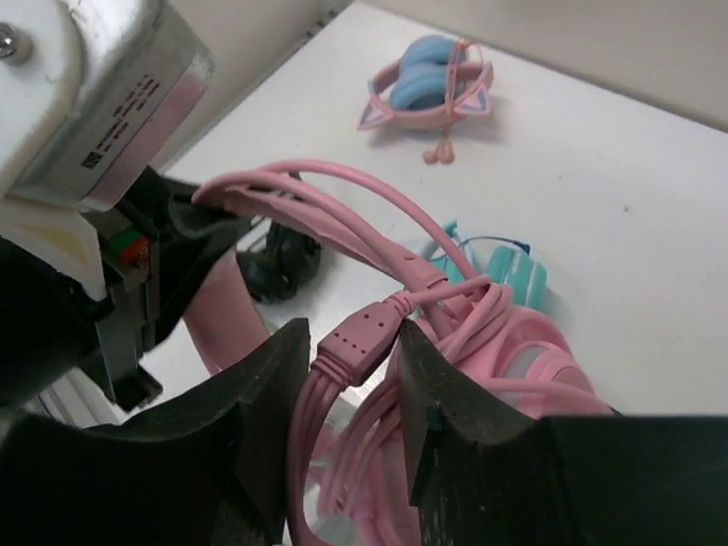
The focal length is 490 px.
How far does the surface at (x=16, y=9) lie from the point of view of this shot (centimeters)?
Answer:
7 cm
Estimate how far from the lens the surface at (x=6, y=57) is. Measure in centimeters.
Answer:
7 cm
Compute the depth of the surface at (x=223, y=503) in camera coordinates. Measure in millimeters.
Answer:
72 mm
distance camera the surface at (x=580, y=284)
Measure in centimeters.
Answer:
50 cm
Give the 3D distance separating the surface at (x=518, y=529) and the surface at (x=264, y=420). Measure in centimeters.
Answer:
6 cm
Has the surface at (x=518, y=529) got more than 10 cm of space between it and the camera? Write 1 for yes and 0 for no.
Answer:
0
